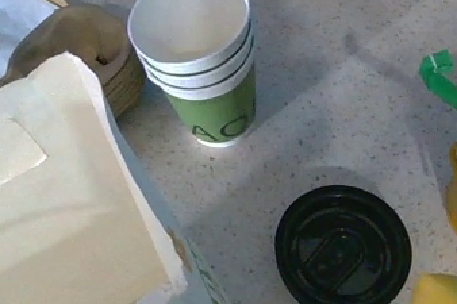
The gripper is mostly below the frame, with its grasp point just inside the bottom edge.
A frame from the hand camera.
[INFO] the black lid at column 341, row 243 forward distance from tips along the tool axis (centimeters): 22.8
[INFO] the black lid at column 341, row 243 offset left or right of the jaws (centimeters; positive means right): 11.9
